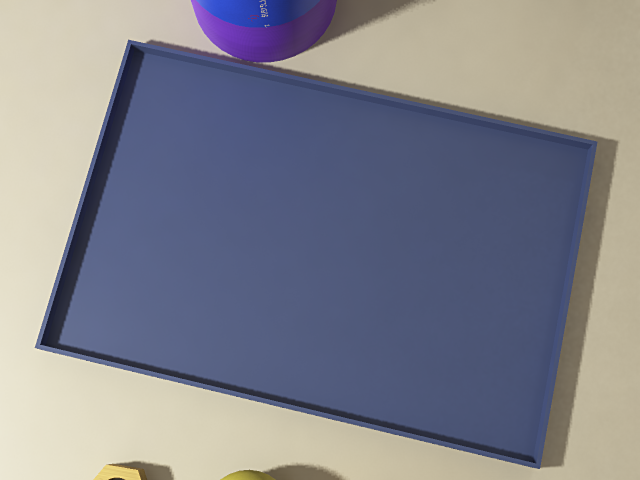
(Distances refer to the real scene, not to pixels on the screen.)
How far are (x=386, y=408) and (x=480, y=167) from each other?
128 mm

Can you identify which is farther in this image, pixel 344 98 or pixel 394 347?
pixel 344 98

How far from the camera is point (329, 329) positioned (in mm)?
421

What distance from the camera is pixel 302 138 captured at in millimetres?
442

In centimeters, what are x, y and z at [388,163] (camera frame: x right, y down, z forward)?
(3.4, -3.8, 43.9)

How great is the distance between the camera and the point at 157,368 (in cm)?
41.7

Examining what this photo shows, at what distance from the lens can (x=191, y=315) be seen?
0.423m

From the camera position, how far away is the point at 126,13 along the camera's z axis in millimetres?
461

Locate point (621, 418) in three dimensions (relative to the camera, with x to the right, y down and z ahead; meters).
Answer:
(0.142, 0.084, 0.414)

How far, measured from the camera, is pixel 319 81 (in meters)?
0.440

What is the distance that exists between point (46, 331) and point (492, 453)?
216 mm

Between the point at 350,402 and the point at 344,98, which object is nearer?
the point at 350,402

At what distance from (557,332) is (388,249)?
89 mm

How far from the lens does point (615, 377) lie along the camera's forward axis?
418mm

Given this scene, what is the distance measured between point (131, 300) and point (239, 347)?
0.057 metres

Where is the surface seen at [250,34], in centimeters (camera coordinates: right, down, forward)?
(-3.3, -9.9, 42.3)

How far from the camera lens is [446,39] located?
456 mm

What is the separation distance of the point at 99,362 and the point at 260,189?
113 mm

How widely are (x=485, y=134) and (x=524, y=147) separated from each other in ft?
0.067

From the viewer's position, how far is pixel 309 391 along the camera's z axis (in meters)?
0.415
